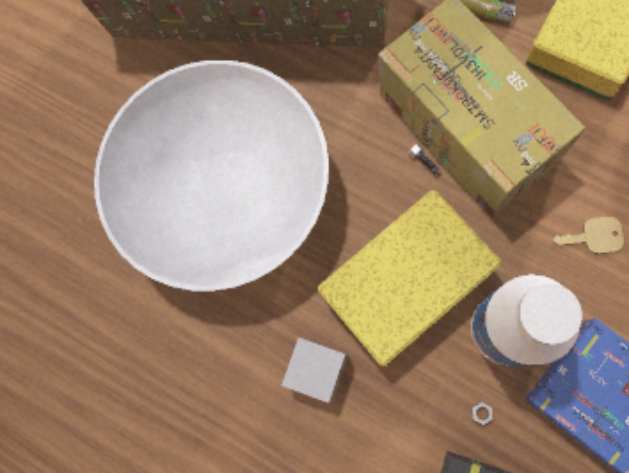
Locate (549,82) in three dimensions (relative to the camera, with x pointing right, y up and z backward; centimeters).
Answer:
(17.7, 11.5, -50.0)

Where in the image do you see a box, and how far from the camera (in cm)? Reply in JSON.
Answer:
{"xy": [475, 105], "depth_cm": 43.1}

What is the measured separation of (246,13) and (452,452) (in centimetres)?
34.2

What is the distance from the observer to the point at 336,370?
44.7cm

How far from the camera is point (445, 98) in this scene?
43.4 cm

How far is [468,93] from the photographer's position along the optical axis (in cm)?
43.3

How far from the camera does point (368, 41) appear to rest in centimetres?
51.4

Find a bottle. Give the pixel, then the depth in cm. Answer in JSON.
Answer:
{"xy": [526, 322], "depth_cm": 33.6}

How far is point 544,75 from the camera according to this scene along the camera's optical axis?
502mm

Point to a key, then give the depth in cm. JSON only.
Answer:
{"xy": [597, 235], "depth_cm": 47.2}

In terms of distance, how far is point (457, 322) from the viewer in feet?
1.560

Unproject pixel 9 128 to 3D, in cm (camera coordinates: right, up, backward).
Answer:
(-24.6, 8.7, -54.7)

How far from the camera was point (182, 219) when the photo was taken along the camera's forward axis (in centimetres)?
50.8

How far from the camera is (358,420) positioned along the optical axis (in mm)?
471
